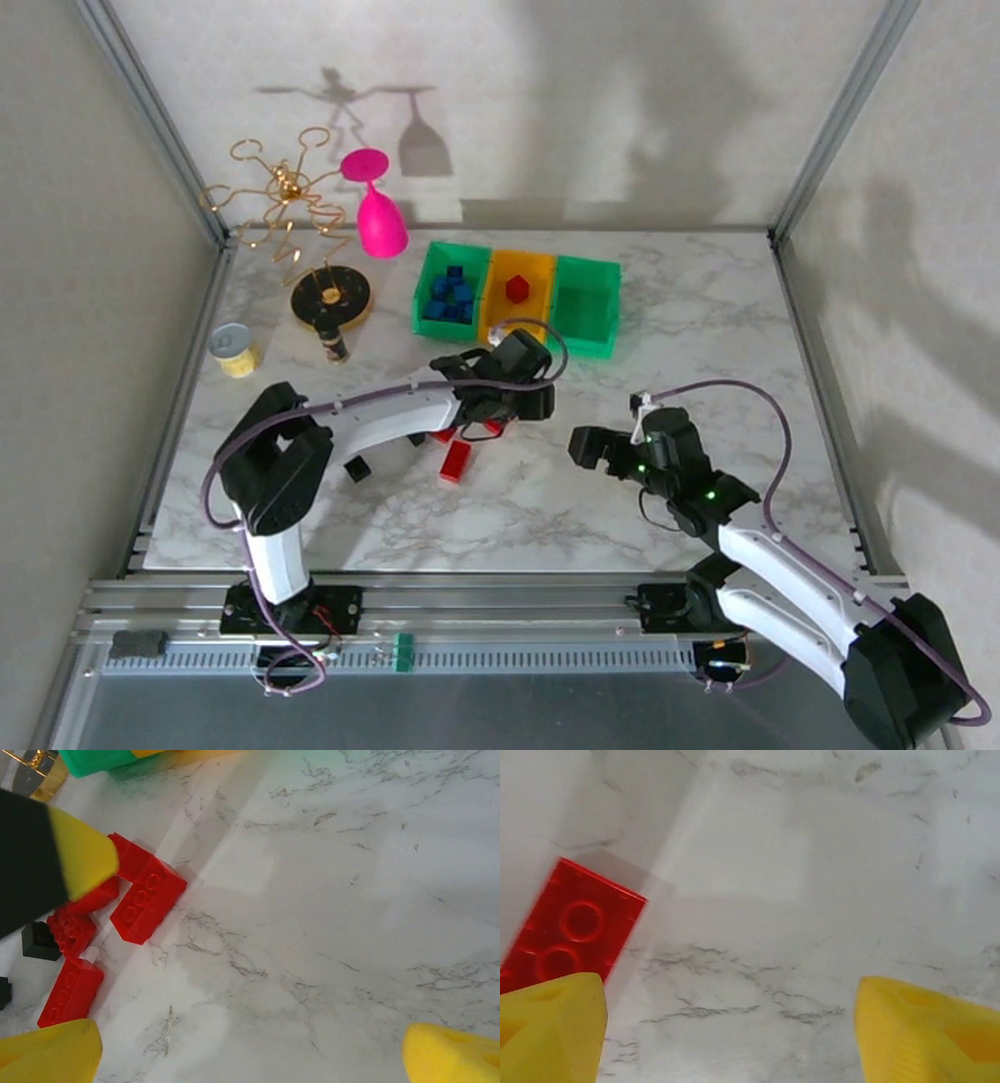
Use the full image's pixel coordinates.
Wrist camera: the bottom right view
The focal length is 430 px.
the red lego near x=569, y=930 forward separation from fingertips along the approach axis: 4.1 cm.
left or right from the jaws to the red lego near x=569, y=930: Left.
